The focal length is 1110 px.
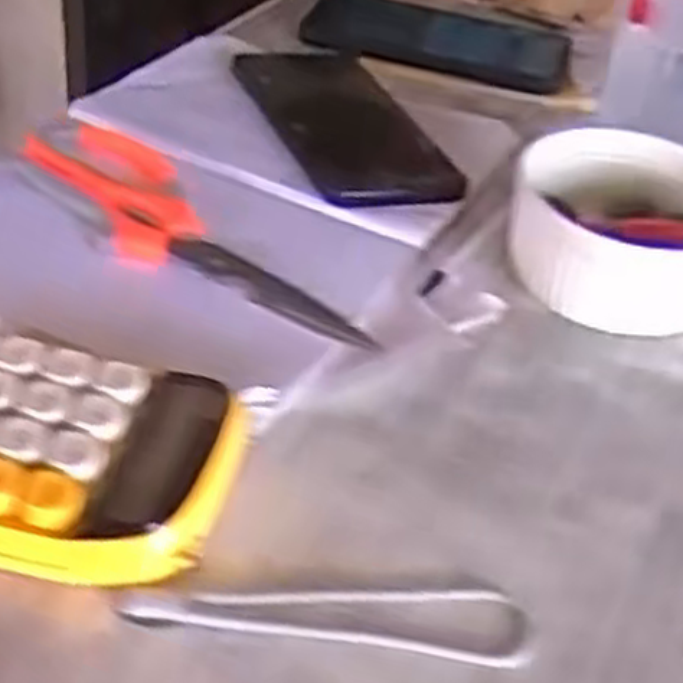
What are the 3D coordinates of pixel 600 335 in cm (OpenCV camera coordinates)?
(11.4, -0.3, 48.9)

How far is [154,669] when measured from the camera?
333 millimetres

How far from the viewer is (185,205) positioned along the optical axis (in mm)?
498

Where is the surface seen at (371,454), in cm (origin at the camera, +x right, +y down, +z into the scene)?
(1.1, 4.1, 40.9)

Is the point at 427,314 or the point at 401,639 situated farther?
the point at 427,314

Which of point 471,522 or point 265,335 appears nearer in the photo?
point 471,522

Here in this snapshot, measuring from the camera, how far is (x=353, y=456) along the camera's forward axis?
0.408m

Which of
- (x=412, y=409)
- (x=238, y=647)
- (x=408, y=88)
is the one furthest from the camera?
(x=408, y=88)

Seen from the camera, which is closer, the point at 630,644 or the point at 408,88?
the point at 630,644

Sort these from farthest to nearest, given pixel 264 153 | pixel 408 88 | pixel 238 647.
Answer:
pixel 408 88, pixel 264 153, pixel 238 647

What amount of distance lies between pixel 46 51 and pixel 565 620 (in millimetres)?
1497

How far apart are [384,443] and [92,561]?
11.9 centimetres

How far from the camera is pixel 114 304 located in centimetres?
47.4

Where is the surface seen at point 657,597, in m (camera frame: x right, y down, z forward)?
(0.106, 0.086, 0.376)

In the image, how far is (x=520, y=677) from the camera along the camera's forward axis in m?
0.347

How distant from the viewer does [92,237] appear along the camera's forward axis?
0.477 meters

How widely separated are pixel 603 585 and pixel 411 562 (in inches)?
2.59

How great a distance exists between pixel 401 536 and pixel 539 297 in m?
0.158

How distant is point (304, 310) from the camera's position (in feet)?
1.509

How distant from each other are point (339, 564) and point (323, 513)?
0.070 feet

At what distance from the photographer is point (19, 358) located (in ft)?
1.288

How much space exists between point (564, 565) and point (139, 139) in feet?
0.975

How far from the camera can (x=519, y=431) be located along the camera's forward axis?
0.428 m
